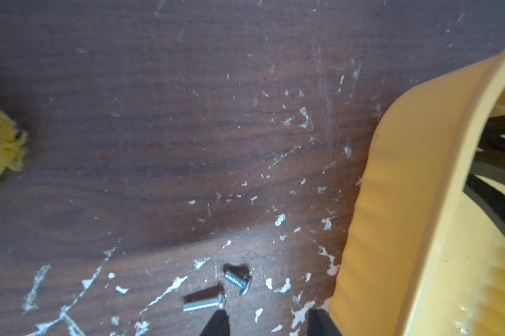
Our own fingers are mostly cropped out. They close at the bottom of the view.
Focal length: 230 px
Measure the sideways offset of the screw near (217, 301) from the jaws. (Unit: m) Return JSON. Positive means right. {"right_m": -0.028}
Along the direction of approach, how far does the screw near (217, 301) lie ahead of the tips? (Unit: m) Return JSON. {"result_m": 0.029}
